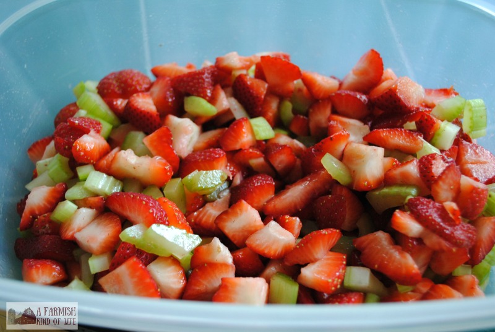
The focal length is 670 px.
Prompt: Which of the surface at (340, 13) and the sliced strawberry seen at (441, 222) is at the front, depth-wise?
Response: Of the surface at (340, 13) and the sliced strawberry seen at (441, 222), the one in front from the camera's view is the sliced strawberry seen at (441, 222).

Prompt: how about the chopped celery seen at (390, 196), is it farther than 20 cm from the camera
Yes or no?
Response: Yes

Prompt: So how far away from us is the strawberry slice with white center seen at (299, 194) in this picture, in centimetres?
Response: From where the picture was taken, the strawberry slice with white center seen at (299, 194) is about 30.6 cm away.

